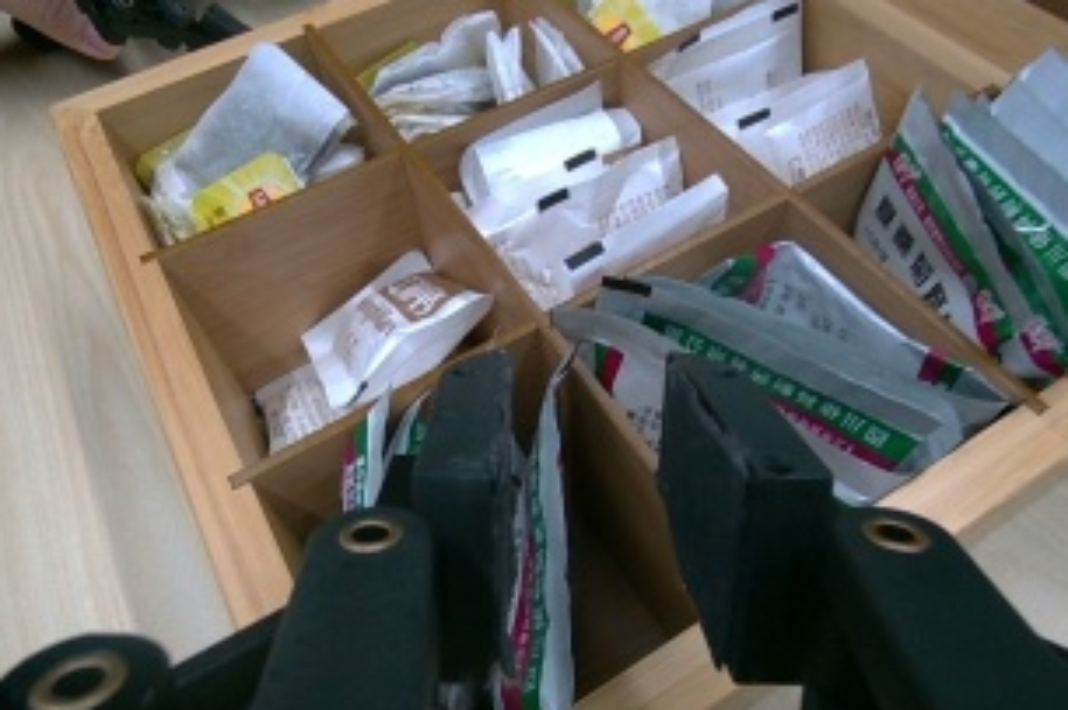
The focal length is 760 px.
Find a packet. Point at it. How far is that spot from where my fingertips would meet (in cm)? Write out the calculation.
Where the fingertips would meet: at (580, 407), depth ≈ 11.2 cm
Packet: at (383, 337), depth ≈ 18.7 cm
Ahead = object depth - fingertip depth = 18.7 - 11.2 = 7.5 cm
Right of the fingertips ≈ -4.2 cm
Down from the fingertips ≈ -1.3 cm
Straight-line distance = sqrt(ahead^2 + right^2 + down^2) = sqrt(7.5^2 + (-4.2)^2 + (-1.3)^2) = 8.7 cm
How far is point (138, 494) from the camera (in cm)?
23.2
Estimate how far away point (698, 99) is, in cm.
23.1
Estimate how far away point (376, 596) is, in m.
0.061
